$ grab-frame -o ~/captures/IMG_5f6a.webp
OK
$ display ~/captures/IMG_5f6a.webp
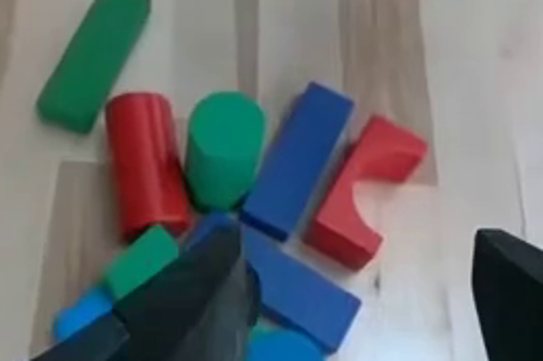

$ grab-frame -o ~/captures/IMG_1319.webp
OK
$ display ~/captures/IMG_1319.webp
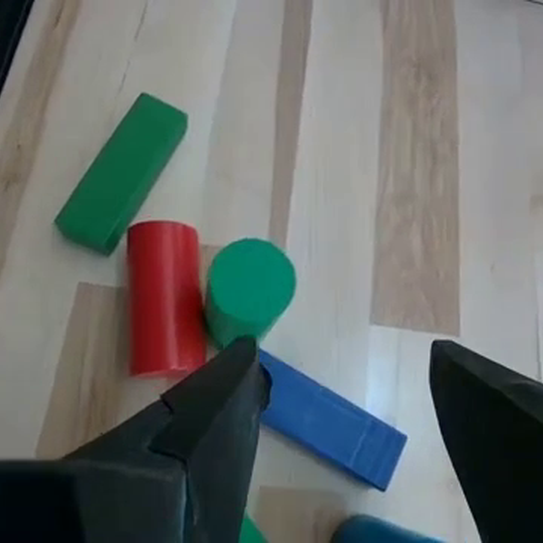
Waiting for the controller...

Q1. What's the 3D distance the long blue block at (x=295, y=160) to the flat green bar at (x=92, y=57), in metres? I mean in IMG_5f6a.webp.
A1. Approximately 0.104 m.

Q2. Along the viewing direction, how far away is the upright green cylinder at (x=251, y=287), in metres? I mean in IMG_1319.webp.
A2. Estimated at 0.162 m.

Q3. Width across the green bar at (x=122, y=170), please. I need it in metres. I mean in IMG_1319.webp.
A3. Just about 0.027 m.

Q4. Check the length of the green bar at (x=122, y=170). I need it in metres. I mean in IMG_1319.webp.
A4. About 0.076 m, I think.

